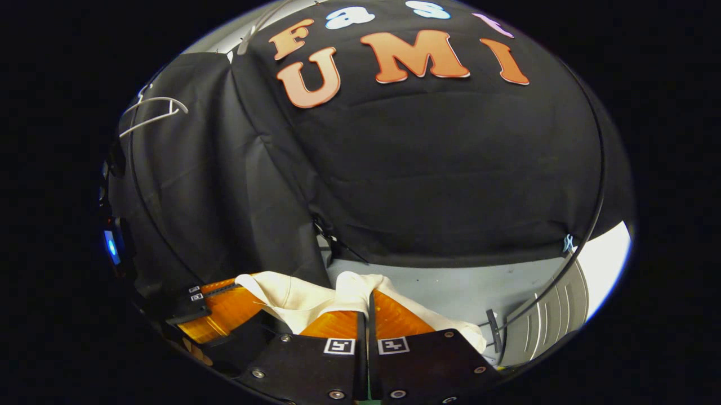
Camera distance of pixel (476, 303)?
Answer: about 720 millimetres
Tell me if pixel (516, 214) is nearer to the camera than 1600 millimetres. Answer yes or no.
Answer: yes
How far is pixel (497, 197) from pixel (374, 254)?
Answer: about 858 millimetres
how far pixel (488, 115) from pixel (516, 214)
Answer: about 586 millimetres
